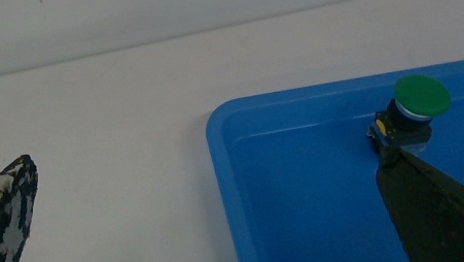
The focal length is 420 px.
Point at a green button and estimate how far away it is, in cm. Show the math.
Location: (422, 95)
Opposite edges: (395, 96), (450, 96)
Span in the image = 450 − 395 = 55 px
Physical span ≈ 3.8 cm
Depth = focal length × physical span ÷ span in the image = 420 × 3.8 ÷ 55 = 29.0 cm
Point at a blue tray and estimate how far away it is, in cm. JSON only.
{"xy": [316, 241], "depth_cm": 30.7}
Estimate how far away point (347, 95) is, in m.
0.368
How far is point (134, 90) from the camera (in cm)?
42.6
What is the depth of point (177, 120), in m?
0.396
